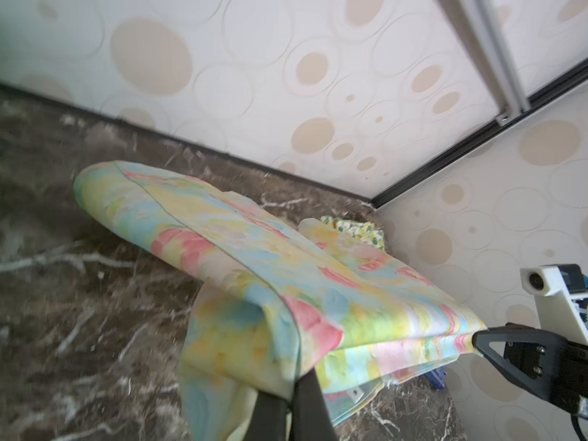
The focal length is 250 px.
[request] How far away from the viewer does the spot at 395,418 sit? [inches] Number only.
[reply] 19.0
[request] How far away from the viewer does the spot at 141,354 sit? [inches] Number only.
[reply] 10.8
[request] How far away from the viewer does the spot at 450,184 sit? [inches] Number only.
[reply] 29.7
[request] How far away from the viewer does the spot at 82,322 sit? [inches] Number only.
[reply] 10.0
